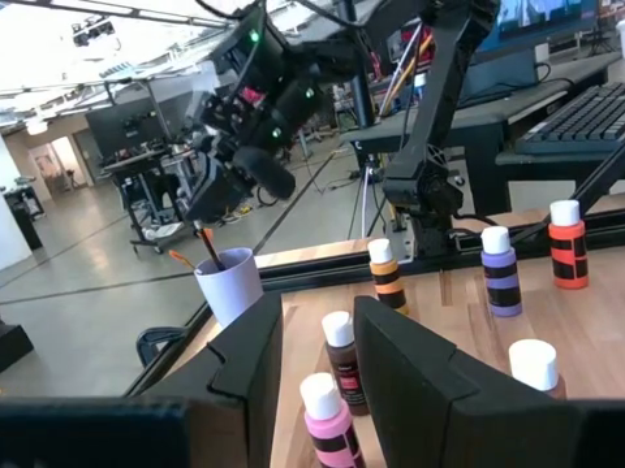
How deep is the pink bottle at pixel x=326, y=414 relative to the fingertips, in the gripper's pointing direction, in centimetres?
roughly 14.2 centimetres
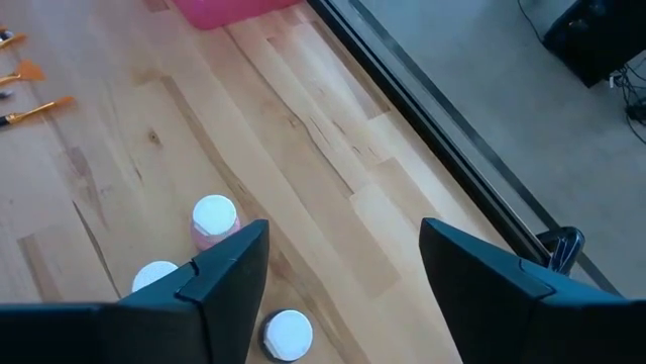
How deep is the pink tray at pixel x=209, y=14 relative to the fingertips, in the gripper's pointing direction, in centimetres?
roughly 35.1 centimetres
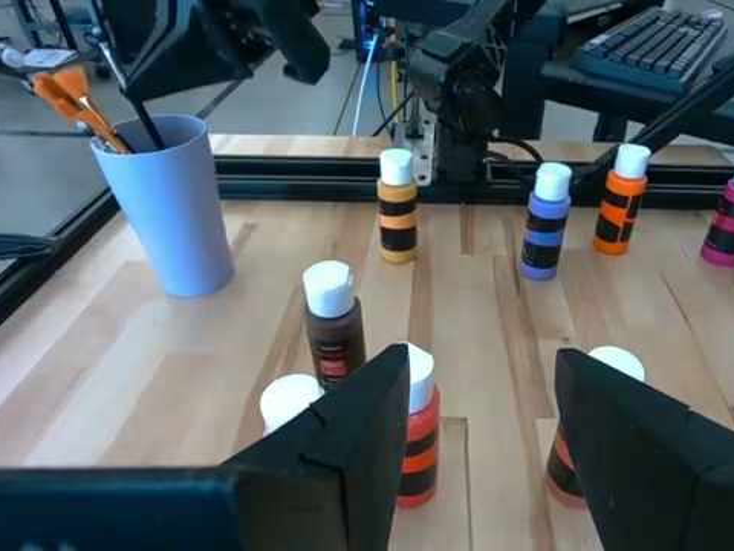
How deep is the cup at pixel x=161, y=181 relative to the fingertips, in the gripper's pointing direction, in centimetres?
roughly 24.4 centimetres
